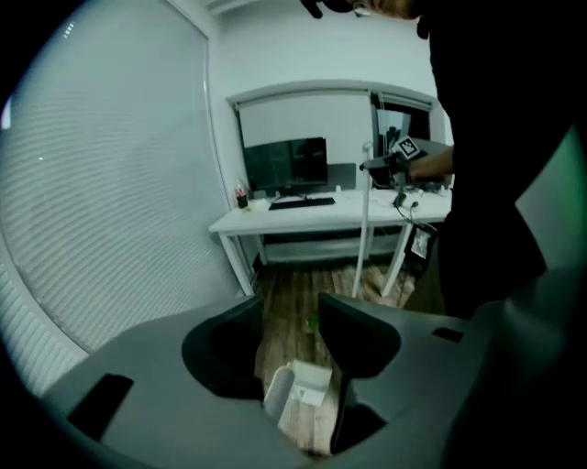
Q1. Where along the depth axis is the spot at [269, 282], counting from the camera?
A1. 1281 mm

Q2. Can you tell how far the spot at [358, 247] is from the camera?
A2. 1454 mm

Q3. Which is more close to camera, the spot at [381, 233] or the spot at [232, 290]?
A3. the spot at [232, 290]

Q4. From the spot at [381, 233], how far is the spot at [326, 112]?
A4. 1518 mm

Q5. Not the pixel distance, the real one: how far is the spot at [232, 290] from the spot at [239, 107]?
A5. 1667 mm

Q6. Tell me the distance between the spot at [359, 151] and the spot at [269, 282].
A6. 1529 mm

